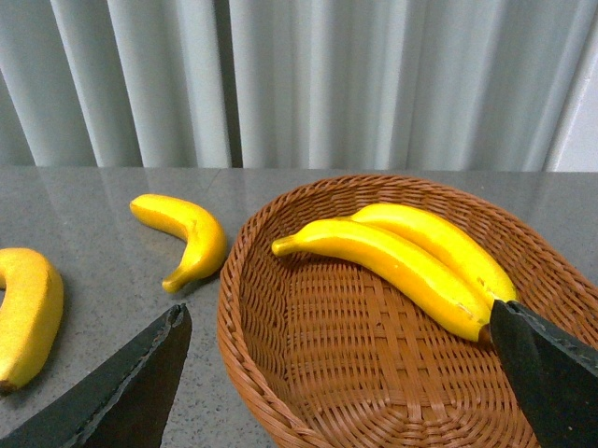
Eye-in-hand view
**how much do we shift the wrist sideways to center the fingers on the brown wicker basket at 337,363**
Right: 2.0 cm.

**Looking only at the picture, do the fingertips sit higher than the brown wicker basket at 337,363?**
Yes.

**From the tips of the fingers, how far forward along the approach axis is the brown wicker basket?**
~11.0 cm.

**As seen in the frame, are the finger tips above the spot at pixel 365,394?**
Yes.

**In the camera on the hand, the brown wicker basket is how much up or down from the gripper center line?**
Down: 15.2 cm.

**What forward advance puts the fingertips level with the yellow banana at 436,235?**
~22.4 cm.

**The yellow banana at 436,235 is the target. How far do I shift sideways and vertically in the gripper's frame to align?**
Right: 12.0 cm, down: 11.1 cm.

